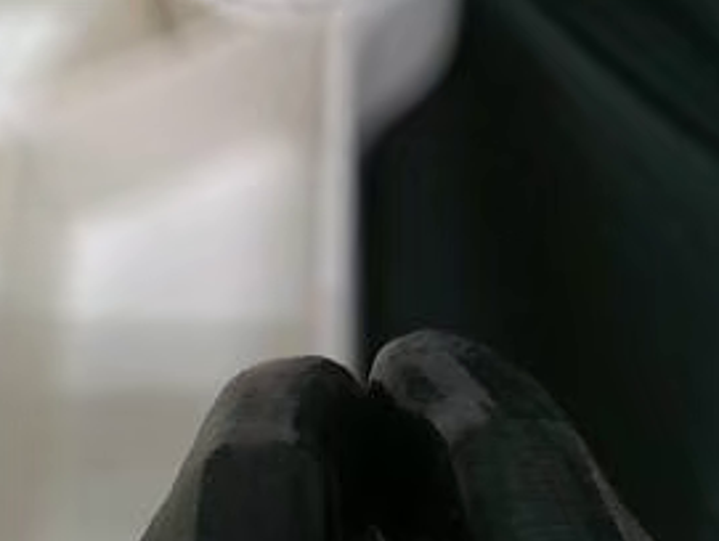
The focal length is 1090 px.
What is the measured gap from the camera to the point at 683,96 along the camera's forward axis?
0.21 m

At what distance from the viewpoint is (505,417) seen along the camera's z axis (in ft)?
0.25

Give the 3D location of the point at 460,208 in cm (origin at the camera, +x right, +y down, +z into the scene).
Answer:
(1.8, -1.1, 20.3)

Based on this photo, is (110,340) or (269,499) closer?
(269,499)

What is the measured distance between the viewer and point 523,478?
7.0 cm

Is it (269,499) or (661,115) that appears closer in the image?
(269,499)

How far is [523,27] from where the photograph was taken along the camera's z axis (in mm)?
220

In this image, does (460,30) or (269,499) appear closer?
(269,499)

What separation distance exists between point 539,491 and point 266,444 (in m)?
0.02

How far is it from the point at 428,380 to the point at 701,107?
0.466ft

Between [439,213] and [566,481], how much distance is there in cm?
13.4

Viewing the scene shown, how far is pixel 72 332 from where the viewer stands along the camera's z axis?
0.18 m

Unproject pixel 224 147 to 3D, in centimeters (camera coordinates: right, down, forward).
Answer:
(-2.5, -2.2, 19.5)

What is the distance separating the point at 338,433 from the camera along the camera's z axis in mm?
83

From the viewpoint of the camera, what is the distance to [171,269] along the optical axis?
188 millimetres

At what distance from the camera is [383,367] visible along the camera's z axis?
9.7cm

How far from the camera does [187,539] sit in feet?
0.22

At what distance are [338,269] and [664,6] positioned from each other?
0.09 metres

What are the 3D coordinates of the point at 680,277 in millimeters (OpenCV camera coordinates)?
(55, 1, 193)

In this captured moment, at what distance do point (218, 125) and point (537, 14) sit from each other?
0.07 metres

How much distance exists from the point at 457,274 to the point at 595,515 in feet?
0.42
